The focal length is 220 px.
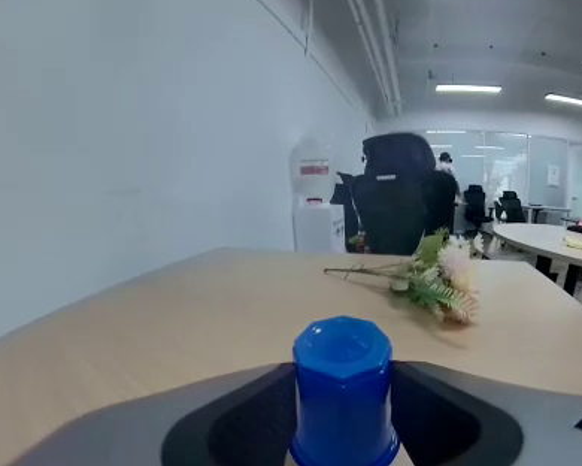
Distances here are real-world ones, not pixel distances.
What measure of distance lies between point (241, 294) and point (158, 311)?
0.517 feet

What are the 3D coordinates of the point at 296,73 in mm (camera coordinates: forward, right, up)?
(1554, -12, 1205)

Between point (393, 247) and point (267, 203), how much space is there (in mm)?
744

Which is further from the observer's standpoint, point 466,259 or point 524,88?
point 524,88

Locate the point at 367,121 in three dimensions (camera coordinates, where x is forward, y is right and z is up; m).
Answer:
(3.912, 1.371, 2.163)

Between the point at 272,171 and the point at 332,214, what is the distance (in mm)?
480

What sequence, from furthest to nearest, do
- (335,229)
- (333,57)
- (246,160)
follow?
1. (333,57)
2. (335,229)
3. (246,160)

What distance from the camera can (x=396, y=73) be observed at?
2.828 meters

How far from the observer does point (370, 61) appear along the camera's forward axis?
2.556m

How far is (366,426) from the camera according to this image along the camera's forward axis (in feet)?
0.294

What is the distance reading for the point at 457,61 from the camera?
3042mm

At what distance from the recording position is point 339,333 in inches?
4.31

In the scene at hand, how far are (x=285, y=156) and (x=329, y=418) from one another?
1.522 meters

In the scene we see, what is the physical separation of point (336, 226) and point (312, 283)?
3.831 feet

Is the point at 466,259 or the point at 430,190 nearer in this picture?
the point at 466,259

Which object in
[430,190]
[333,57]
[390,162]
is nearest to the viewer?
[430,190]

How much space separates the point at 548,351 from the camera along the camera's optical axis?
128mm

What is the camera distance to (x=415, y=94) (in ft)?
13.553

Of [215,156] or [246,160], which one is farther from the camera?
[246,160]

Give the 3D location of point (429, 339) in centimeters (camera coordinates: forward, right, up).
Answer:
(21.7, 16.1, -12.9)

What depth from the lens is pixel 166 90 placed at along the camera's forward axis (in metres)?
0.738

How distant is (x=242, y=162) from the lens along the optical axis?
1.130 m

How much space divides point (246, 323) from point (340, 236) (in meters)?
1.416
